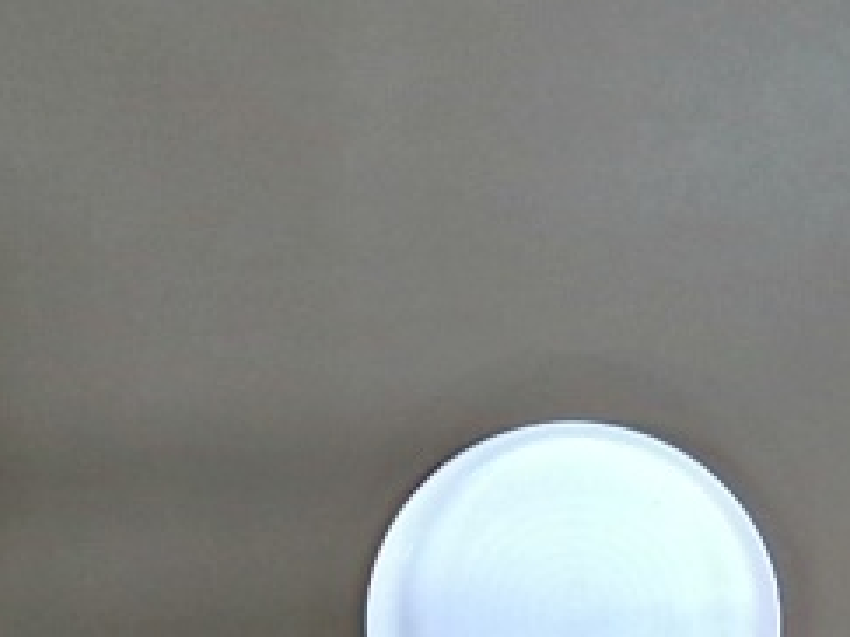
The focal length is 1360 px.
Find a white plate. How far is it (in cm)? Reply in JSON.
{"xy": [575, 568], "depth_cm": 61.4}
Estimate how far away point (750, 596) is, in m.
0.61
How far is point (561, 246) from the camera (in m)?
0.60
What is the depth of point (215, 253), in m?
0.60
